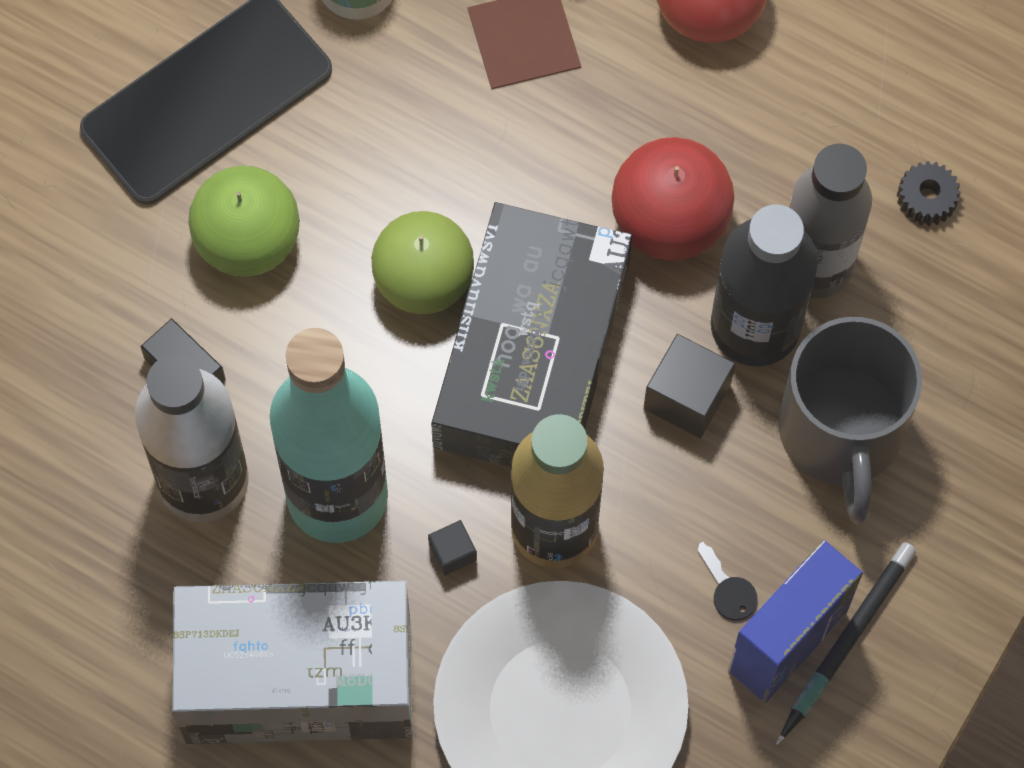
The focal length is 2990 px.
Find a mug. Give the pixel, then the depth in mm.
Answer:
(849, 405), 1778 mm

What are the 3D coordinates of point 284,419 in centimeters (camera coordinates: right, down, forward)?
(-12.3, 1.9, 160.9)

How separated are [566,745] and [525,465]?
6.96 inches

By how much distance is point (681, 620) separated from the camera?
1.736 meters

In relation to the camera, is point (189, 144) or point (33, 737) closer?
point (33, 737)

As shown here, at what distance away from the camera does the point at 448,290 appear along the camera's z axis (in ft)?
5.784

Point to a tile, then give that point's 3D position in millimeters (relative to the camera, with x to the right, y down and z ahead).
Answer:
(523, 40), at (7, -214, 1863)

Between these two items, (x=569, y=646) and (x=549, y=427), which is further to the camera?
(x=569, y=646)

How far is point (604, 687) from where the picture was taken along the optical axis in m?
1.718

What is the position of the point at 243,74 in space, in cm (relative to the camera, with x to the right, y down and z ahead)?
(-16.6, -19.1, 184.8)

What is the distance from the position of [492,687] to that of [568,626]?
56 millimetres

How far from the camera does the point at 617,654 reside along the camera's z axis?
5.648 ft

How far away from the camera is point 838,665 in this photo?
5.640 feet

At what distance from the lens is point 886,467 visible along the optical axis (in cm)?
176.6

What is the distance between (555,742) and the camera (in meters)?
1.706

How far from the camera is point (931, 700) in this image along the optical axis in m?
1.720

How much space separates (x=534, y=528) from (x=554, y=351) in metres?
0.118

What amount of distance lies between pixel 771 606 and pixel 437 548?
20.4 cm

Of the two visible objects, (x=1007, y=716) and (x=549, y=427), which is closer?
(x=549, y=427)
